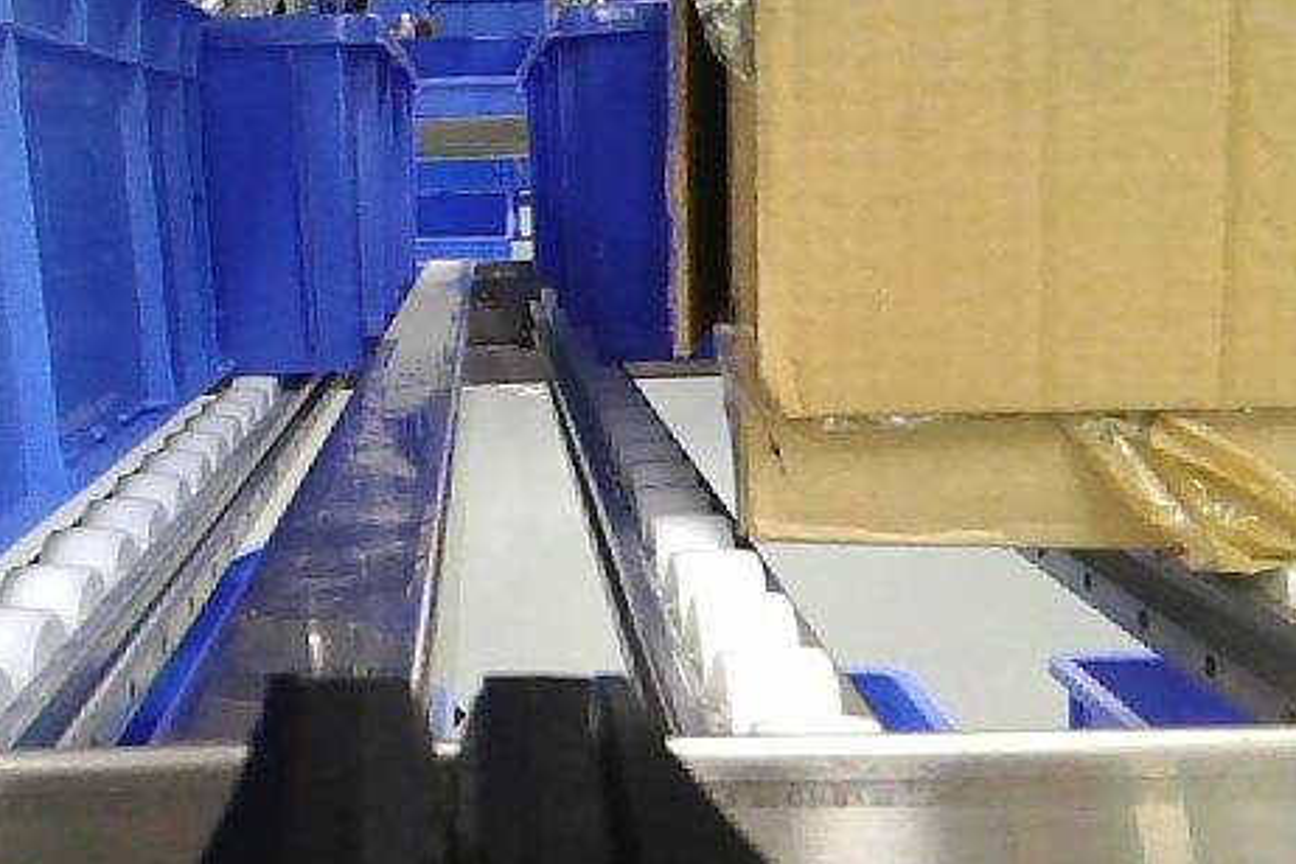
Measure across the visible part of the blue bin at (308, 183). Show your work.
Real size ≈ 17.1 cm
Endpoints: (305, 18), (313, 371)
Apparent size = √((313 − 305)² + (371 − 18)²) = 353 px
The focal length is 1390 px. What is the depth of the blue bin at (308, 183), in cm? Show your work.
Depth = focal length × real size ÷ apparent size = 1390 × 17.1 ÷ 353 = 67.3 cm
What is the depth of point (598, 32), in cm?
65.7
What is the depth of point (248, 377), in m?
0.696
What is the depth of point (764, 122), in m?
0.348
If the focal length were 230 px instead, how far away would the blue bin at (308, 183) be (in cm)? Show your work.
Depth = focal length × real size ÷ apparent size = 230 × 17.1 ÷ 353 = 11.1 cm
